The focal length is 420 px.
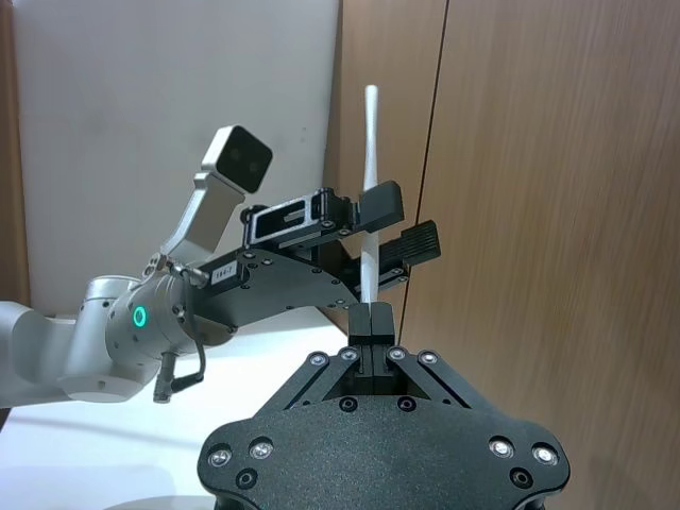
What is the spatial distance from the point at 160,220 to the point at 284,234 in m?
0.678

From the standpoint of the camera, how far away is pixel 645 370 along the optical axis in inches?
13.13

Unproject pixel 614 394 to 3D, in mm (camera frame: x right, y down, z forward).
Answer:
(234, 120, 355)

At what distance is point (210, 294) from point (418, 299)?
403 mm

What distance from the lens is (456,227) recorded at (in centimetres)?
53.2

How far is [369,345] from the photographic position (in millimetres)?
161

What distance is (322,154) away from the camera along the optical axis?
88.1 cm

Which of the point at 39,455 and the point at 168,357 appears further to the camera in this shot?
the point at 39,455

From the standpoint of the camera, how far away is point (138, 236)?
792 millimetres

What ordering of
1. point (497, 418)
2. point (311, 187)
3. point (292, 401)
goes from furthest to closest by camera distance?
point (311, 187) → point (292, 401) → point (497, 418)

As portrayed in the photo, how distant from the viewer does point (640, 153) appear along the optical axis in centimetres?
33.6

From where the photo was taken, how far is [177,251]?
1.041ft

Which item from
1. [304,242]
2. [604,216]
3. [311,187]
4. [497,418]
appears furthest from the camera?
[311,187]

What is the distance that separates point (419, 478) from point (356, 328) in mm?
72

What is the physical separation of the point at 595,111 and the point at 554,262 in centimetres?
14.3

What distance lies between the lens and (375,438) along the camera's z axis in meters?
0.108

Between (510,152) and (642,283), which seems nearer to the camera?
(642,283)

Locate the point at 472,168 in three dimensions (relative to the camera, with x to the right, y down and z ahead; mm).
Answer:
(158, -105, 507)

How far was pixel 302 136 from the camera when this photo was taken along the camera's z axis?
85.3cm

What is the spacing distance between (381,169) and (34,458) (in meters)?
0.577

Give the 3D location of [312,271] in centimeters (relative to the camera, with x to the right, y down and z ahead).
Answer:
(-1.6, 0.9, 22.8)

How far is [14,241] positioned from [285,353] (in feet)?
1.634

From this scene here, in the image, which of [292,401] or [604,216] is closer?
[292,401]
